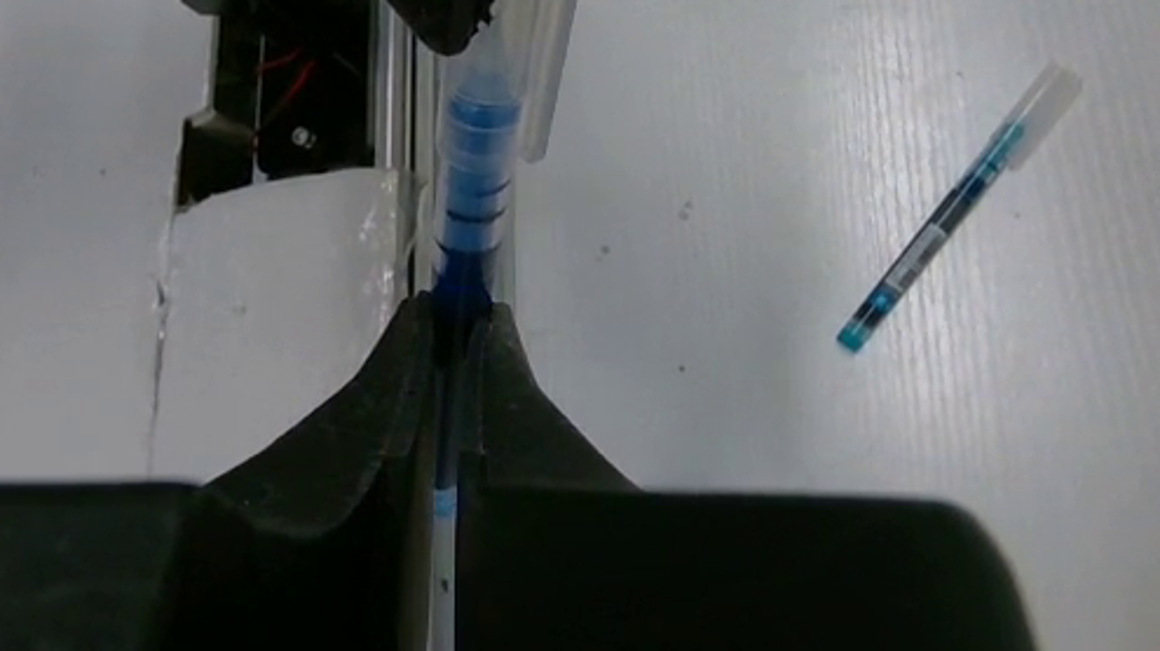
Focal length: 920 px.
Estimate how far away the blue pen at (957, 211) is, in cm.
37.0
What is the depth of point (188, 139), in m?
0.542
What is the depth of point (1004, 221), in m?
0.361
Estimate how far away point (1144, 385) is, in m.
0.329
